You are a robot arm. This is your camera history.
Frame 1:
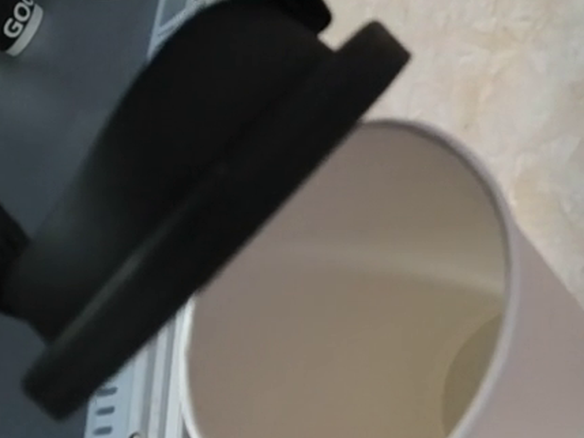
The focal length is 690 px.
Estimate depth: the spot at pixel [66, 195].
8.9 centimeters
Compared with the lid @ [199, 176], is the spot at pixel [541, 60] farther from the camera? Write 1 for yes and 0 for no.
1
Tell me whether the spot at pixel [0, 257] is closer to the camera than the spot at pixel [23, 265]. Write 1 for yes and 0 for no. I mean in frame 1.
0
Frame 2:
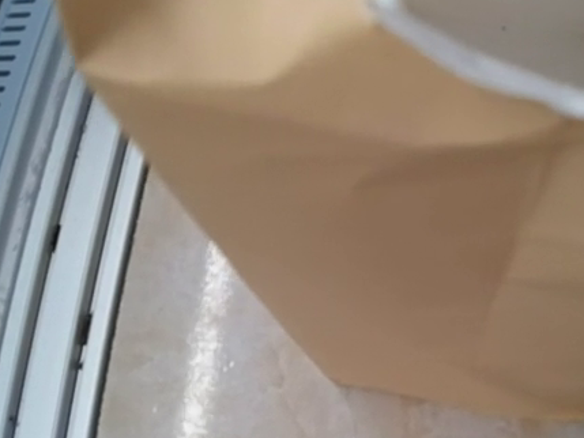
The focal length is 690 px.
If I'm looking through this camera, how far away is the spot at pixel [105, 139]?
37.8 centimeters
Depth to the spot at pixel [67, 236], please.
36.2 centimeters
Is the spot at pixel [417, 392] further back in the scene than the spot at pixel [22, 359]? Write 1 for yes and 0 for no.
0
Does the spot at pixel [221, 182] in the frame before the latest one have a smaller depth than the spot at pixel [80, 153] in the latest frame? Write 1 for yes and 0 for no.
1
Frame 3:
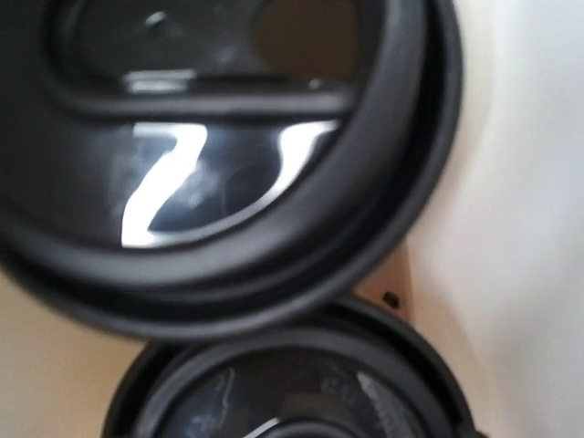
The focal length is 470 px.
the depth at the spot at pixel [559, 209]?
22.4 centimeters
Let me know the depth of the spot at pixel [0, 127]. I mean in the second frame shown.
39.4 centimeters
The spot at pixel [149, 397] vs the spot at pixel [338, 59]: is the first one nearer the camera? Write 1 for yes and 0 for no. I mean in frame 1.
0
